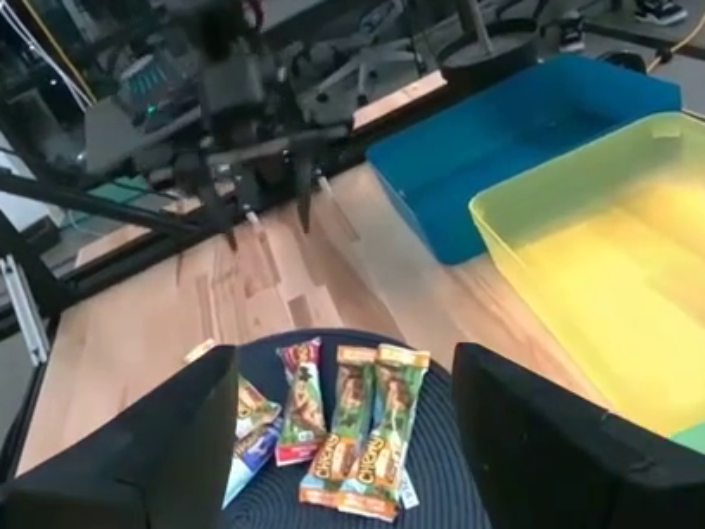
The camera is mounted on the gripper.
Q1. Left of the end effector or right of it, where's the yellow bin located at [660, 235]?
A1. Right.

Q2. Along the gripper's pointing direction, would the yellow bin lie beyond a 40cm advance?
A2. No.

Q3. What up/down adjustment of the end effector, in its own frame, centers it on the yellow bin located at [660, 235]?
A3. Down by 7.8cm.

